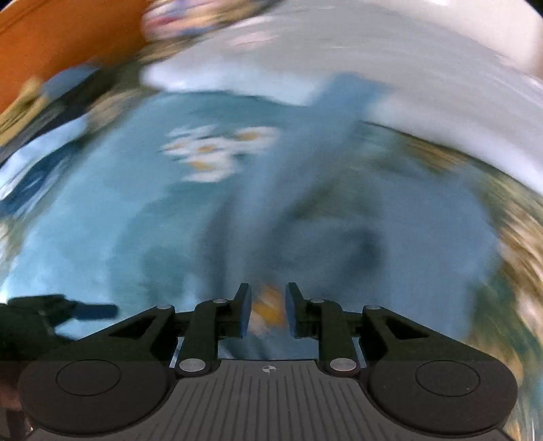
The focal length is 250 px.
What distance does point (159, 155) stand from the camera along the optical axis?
1.327 feet

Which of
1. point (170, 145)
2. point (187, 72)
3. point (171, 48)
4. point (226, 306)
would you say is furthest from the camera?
point (171, 48)

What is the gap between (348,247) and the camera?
0.887ft

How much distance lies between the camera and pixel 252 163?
0.36m

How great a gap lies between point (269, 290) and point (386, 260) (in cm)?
13.1

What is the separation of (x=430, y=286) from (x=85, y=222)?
0.50 metres

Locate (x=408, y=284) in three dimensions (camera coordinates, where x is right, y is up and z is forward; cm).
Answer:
(14.6, -5.4, 23.6)

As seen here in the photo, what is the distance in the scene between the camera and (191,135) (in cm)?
42.1

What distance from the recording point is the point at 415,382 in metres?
0.05

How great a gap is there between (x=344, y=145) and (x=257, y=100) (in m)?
0.21

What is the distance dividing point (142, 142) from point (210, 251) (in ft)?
1.01

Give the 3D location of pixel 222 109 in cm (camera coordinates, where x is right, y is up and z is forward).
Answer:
(-9.1, 24.2, 44.7)

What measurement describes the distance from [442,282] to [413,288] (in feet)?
0.13

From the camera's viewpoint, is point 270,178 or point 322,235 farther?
point 270,178

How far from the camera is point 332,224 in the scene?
288 millimetres

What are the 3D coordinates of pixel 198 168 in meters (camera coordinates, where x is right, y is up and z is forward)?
(-0.108, 0.099, 0.369)

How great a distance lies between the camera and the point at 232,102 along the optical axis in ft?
1.50

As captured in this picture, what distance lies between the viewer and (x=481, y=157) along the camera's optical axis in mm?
301

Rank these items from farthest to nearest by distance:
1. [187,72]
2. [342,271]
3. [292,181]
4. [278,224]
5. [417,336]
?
[187,72] → [292,181] → [278,224] → [342,271] → [417,336]

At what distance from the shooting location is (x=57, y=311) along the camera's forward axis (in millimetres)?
167

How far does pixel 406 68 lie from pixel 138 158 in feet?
1.85

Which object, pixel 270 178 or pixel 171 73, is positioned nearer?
pixel 270 178
